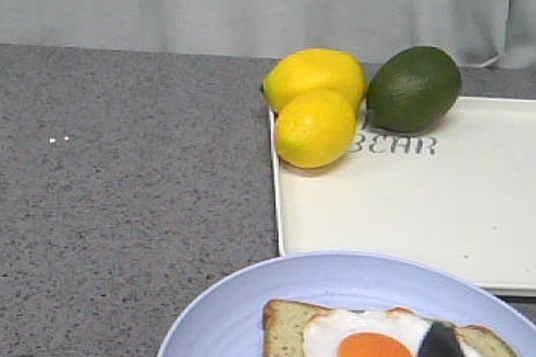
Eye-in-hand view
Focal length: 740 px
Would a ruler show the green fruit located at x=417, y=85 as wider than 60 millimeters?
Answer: yes
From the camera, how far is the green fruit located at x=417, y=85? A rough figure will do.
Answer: 607 millimeters
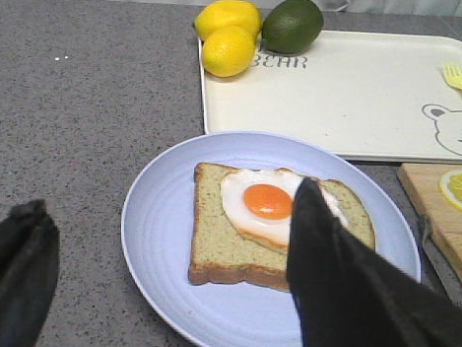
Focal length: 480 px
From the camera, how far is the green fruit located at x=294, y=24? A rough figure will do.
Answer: 607 millimeters
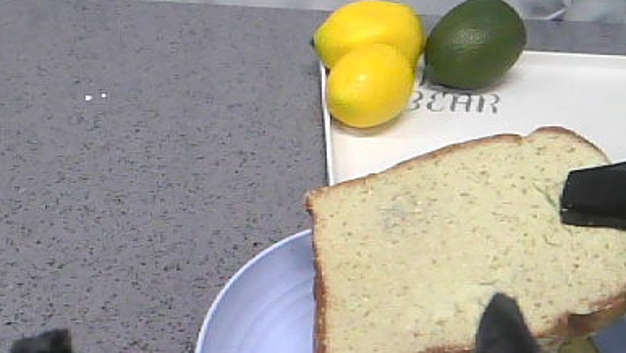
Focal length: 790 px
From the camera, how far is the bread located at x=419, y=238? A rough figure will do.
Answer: 359 millimeters
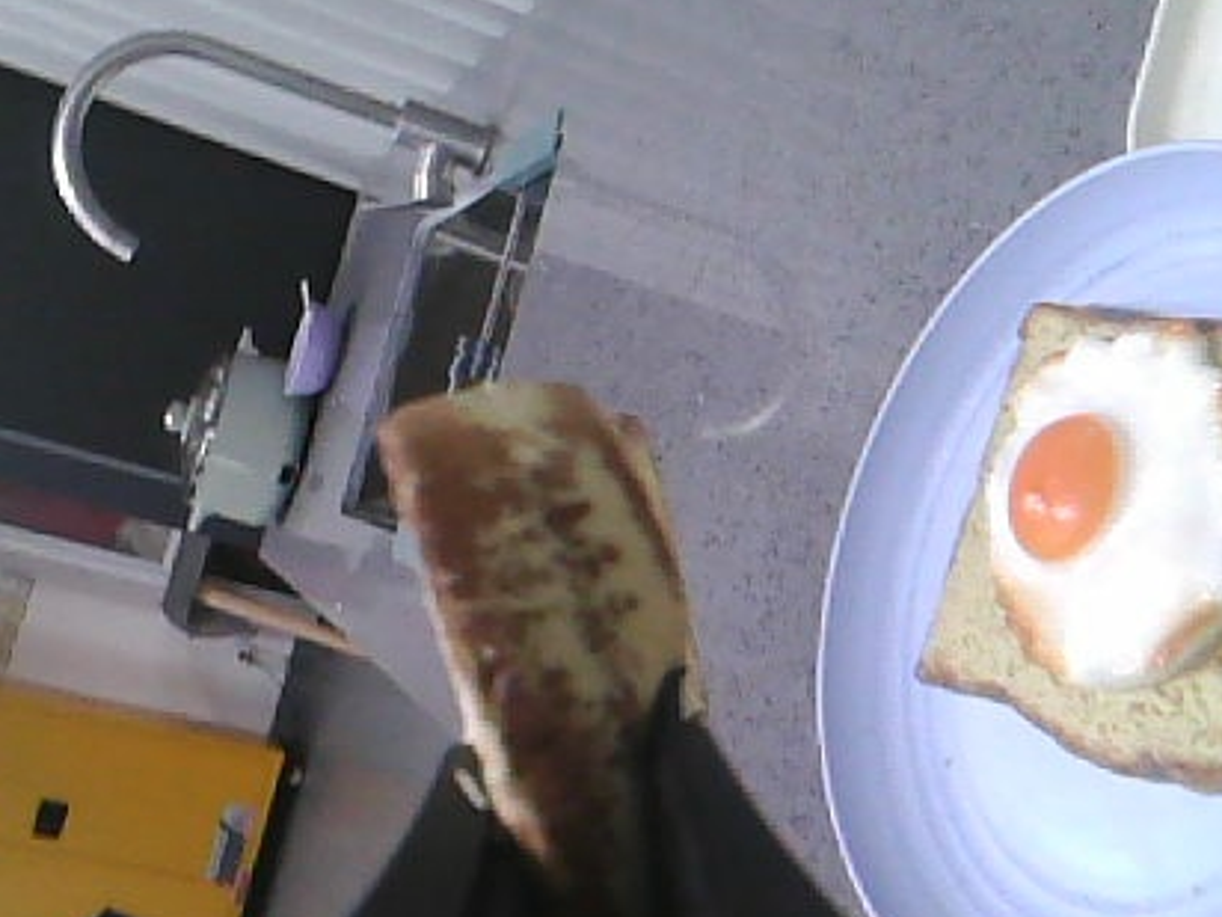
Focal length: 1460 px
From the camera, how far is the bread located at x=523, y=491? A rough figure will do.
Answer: 105 millimeters
